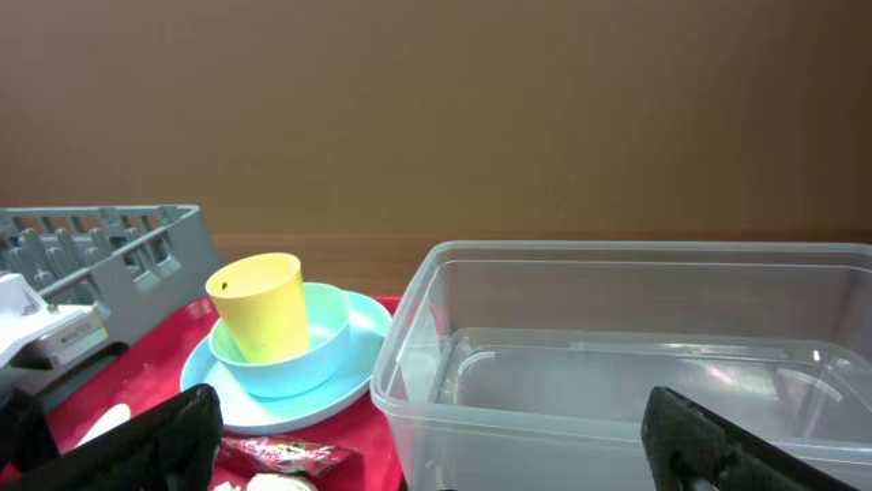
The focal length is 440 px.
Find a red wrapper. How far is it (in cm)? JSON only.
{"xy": [279, 454], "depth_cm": 28.9}
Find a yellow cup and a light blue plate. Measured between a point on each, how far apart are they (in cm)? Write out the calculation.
Yellow cup: at (255, 287), depth ≈ 35.9 cm
Light blue plate: at (255, 415), depth ≈ 33.0 cm
Offset across the image ≈ 9.4 cm
Depth offset = 35.9 - 33.0 = 2.9 cm
Straight-line distance = √(offset across the image² + depth offset²) = √(9.4² + 2.9²) = 9.8 cm
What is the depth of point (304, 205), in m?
0.675
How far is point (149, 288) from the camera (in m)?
0.436
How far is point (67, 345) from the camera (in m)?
0.264
